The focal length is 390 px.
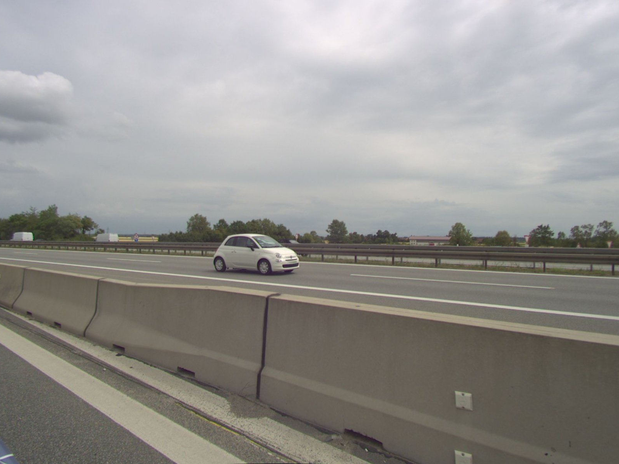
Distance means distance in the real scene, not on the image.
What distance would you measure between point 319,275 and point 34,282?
30.2 feet

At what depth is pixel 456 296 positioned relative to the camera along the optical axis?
29.9 feet

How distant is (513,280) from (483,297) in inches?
156

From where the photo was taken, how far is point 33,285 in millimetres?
7084

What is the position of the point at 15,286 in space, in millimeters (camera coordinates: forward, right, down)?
(7824, -6305, 1133)

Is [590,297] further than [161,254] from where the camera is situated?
No

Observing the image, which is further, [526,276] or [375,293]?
[526,276]

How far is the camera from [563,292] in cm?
979

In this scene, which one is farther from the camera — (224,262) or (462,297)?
(224,262)

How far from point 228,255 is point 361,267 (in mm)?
6143

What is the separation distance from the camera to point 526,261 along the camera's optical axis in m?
15.4

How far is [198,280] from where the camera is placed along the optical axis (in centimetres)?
1274

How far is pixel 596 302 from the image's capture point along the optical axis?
845cm

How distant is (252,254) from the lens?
1536 centimetres

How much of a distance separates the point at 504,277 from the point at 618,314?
6.07m

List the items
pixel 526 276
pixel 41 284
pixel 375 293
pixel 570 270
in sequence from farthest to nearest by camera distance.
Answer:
pixel 570 270, pixel 526 276, pixel 375 293, pixel 41 284

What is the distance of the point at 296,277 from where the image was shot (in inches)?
534

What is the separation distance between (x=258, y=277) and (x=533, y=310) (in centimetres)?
842

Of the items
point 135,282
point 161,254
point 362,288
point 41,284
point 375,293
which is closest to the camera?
point 41,284

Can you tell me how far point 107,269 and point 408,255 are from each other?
13.9 m

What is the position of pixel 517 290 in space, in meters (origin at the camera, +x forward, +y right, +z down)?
(10.35, 5.30, 1.46)

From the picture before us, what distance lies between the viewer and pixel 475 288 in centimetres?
1073

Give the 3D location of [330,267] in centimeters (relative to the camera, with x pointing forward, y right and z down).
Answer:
(1749, 91, 157)
